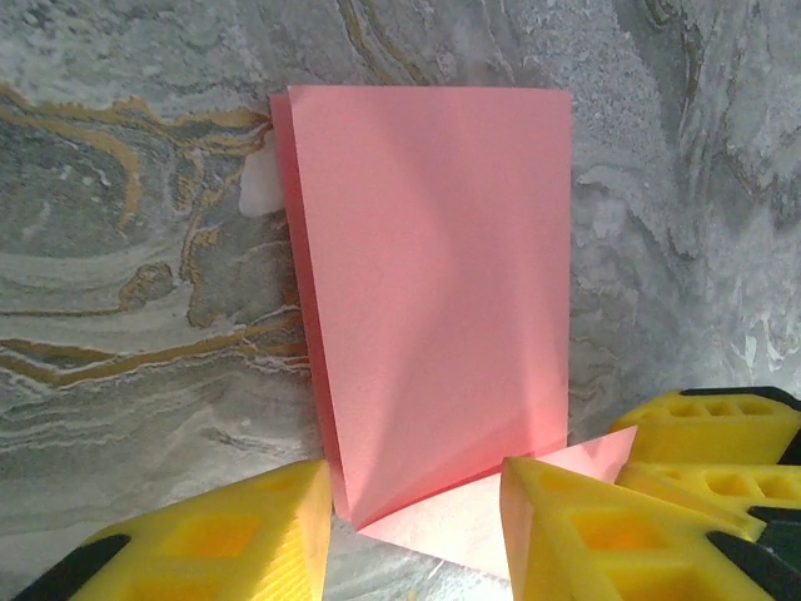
1. does the pink paper at (429, 193) fall within 14 cm of gripper tips
yes
